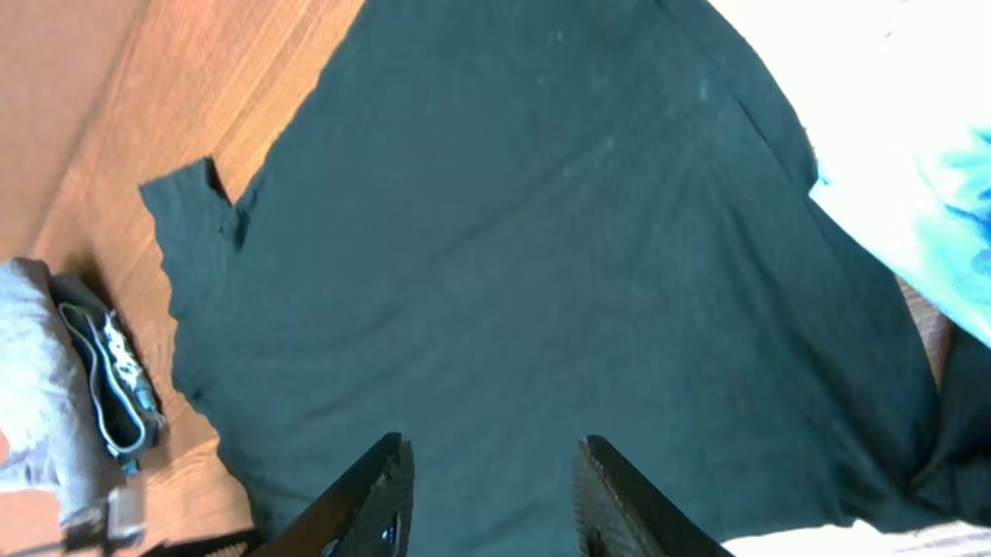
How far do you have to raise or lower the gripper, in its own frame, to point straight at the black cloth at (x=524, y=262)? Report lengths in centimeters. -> Down: 4.3 centimeters
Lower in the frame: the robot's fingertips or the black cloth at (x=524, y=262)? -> The robot's fingertips
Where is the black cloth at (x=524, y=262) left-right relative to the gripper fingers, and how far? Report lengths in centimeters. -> Right: 1.8 centimeters
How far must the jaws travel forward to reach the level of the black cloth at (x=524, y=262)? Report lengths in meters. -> 0.199 meters
